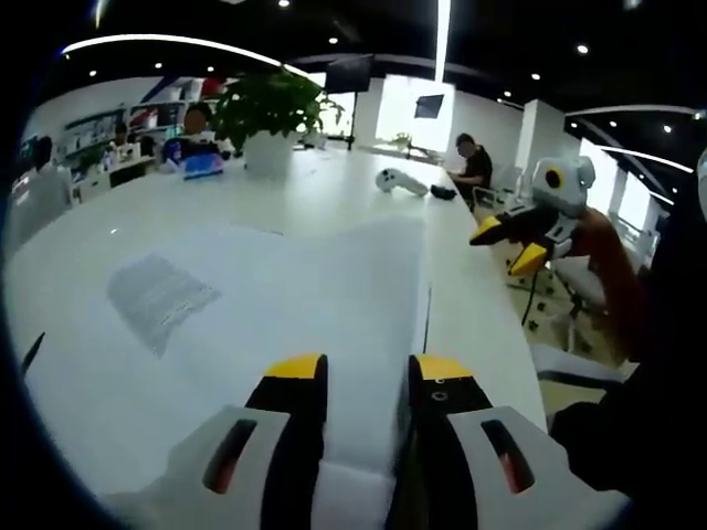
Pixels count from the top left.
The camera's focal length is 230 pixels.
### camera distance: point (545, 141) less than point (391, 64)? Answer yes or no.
Yes.

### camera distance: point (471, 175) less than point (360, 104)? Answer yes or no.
Yes.

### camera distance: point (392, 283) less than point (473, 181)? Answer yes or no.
Yes.

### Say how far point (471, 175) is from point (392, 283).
8.7 feet.

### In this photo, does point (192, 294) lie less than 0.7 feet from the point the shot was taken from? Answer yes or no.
Yes.

